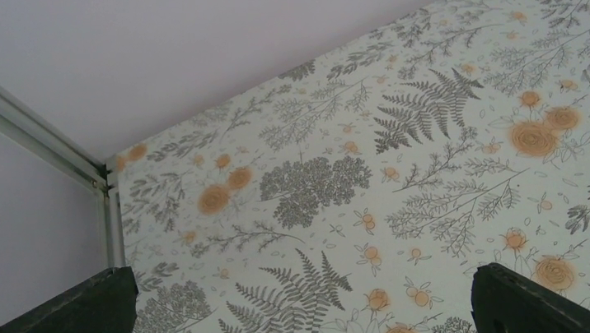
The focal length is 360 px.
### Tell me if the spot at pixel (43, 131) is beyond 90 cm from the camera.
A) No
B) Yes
A

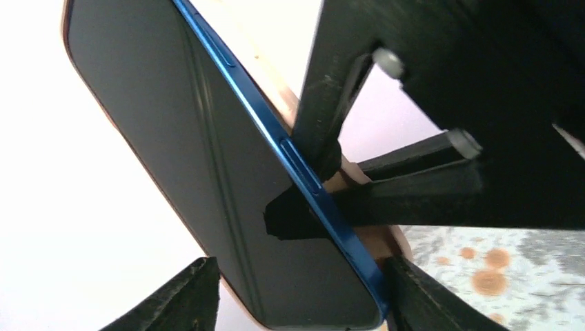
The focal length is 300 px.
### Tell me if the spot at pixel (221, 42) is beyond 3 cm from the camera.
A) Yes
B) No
A

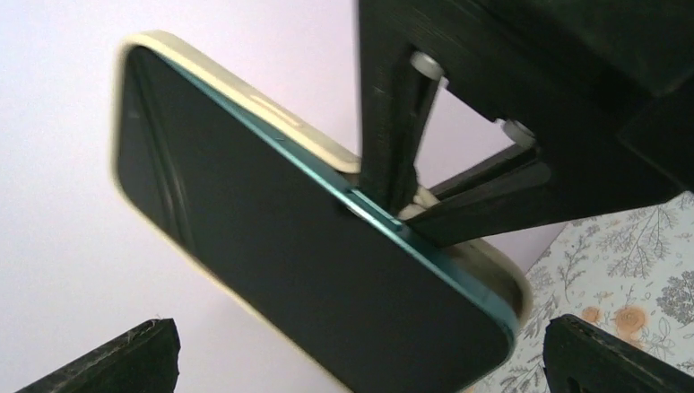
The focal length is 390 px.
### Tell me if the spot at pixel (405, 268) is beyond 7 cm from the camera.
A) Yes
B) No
A

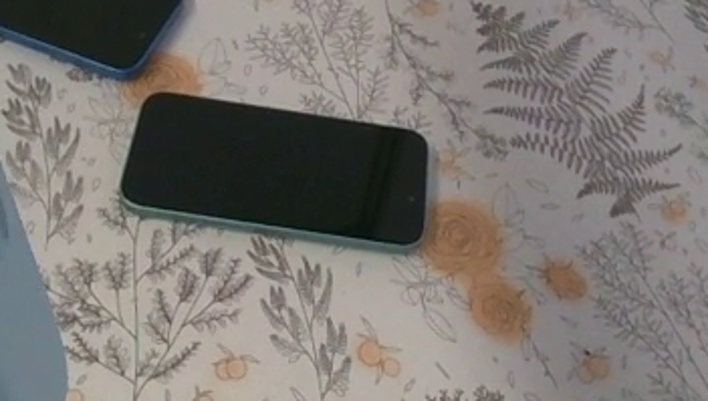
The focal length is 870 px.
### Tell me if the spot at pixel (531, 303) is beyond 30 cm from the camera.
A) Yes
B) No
A

